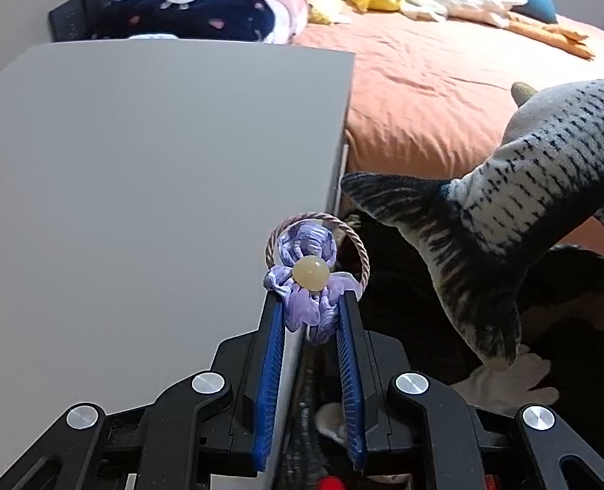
What distance separates the navy patterned blanket at x=185, y=14 from the camera?
[A] 53.7 centimeters
[B] 102.9 centimeters
[C] 28.1 centimeters
Answer: A
What distance separates the spot at x=50, y=263 from the camera?
[A] 23.8 centimeters
[B] 11.4 centimeters
[C] 49.7 centimeters
Answer: A
What distance separates the spot at x=480, y=287 from the camera?
[A] 12.8 centimeters
[B] 6.3 centimeters
[C] 26.0 centimeters
[D] 52.8 centimeters
Answer: A
What distance separates the grey counter at x=100, y=204 from the camera?
[A] 27.3 centimeters
[B] 58.6 centimeters
[C] 12.8 centimeters
Answer: A
What distance separates the spot at x=324, y=26 from the camera?
[A] 60.9 centimeters
[B] 229.8 centimeters
[C] 118.3 centimeters
Answer: C
What distance separates the spot at x=98, y=34 from the camera?
[A] 57.7 centimeters
[B] 38.2 centimeters
Answer: A
Depth estimate for the spot at x=603, y=49, please.
[A] 196.3 centimeters
[B] 135.5 centimeters
Answer: B
is the spot at x=286, y=100 closer than 80 centimeters to the camera
[A] Yes
[B] No
Answer: A
